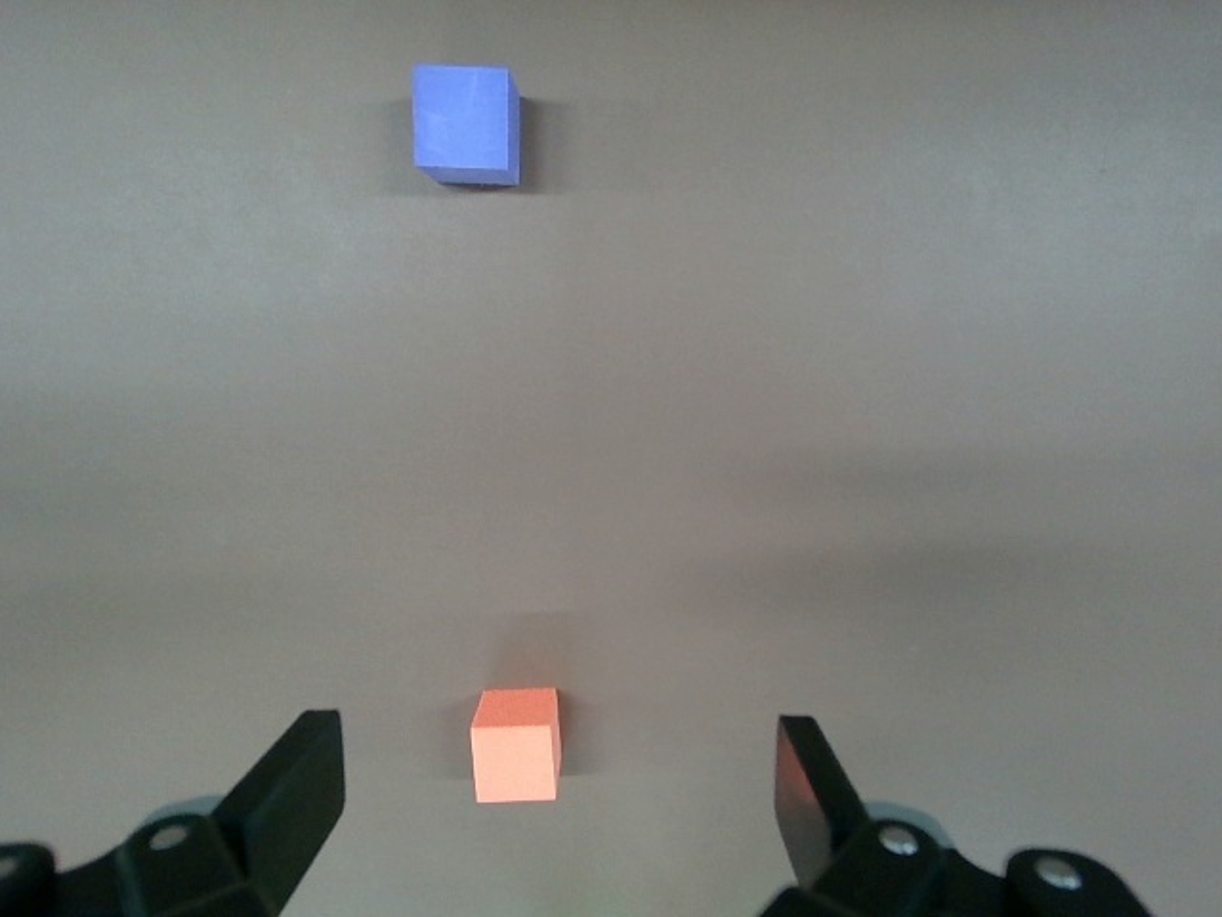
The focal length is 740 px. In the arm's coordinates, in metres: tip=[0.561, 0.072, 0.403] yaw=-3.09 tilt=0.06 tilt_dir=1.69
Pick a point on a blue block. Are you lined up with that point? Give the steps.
Blue block: at (464, 106)
Where the gripper would land: (594, 449)
Offset right in the image: about -0.074 m
Offset up in the image: about 0.227 m
Image right, in the arm's axes = (cos(yaw), sin(yaw)) = (cos(-3.09), sin(-3.09)) = (-0.999, -0.052)
Image up, in the arm's axes = (-sin(yaw), cos(yaw)) = (0.052, -0.999)
Move = offset right * image right + offset up * image up = -0.074 * (-0.999, -0.052) + 0.227 * (0.052, -0.999) = (0.086, -0.223) m
Target = tip + move = (0.561, 0.072) + (0.086, -0.223) = (0.647, -0.151) m
Length of the move = sqrt(0.086^2 + (-0.223)^2) = 0.239 m
Lined up (within 0.02 m)? 0.239 >= 0.02, so no
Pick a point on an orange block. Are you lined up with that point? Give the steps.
Orange block: at (516, 726)
Where the gripper would land: (594, 449)
Offset right in the image: about -0.060 m
Offset up in the image: about -0.199 m
Image right, in the arm's axes = (cos(yaw), sin(yaw)) = (cos(-3.09), sin(-3.09)) = (-0.999, -0.052)
Image up, in the arm's axes = (-sin(yaw), cos(yaw)) = (0.052, -0.999)
Move = offset right * image right + offset up * image up = -0.060 * (-0.999, -0.052) + (-0.199) * (0.052, -0.999) = (0.050, 0.202) m
Target = tip + move = (0.561, 0.072) + (0.050, 0.202) = (0.611, 0.274) m
Length of the move = sqrt(0.050^2 + 0.202^2) = 0.208 m
Lined up (within 0.02 m)? 0.208 >= 0.02, so no
